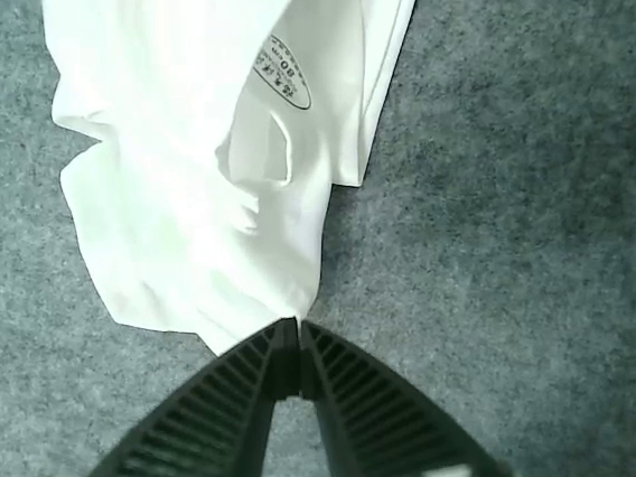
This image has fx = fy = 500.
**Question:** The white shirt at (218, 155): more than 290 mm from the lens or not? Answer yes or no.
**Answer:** no

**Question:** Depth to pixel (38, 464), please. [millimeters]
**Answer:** 243 mm

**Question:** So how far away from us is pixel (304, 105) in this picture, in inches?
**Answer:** 6.8 in

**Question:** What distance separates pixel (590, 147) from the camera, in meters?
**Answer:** 0.188 m

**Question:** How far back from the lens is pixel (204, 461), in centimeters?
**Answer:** 8.0 cm

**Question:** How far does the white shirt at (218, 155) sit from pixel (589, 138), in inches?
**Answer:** 5.4 in

